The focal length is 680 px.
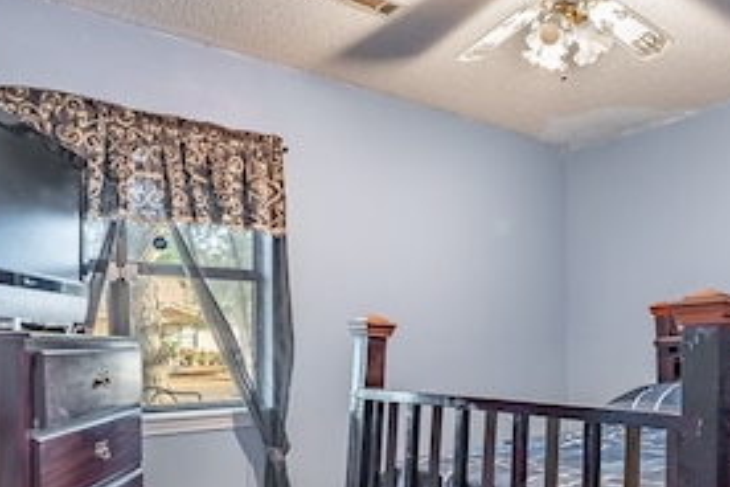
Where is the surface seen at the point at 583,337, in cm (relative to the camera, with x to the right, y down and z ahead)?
(134, 57, 395)

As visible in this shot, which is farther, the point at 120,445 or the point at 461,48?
the point at 461,48

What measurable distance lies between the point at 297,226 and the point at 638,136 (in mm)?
2006

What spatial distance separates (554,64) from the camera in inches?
85.0

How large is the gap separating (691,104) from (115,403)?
2.94 metres

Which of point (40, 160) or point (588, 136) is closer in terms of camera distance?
point (40, 160)

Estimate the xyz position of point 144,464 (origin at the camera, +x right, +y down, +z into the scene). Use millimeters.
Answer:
(-810, 850, 2638)

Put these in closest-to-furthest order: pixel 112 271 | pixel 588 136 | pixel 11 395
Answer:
pixel 11 395 < pixel 112 271 < pixel 588 136

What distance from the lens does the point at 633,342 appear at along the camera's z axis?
3642 mm

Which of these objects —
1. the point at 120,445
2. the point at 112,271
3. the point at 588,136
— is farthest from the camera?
the point at 588,136

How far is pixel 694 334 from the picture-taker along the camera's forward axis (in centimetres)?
121

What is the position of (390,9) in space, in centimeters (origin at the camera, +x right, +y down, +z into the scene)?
(12, -81, 264)

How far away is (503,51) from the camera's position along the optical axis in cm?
293

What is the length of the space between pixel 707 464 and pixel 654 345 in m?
2.45

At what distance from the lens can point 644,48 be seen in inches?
86.2

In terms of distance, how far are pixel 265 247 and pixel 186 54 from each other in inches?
31.1

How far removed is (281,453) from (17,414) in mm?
1347

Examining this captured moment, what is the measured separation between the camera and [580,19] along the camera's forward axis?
2.06m

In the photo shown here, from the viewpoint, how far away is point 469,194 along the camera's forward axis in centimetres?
372

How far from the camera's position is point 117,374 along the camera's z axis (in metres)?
2.15

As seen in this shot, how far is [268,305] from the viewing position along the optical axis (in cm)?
295

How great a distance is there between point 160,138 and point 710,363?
221cm
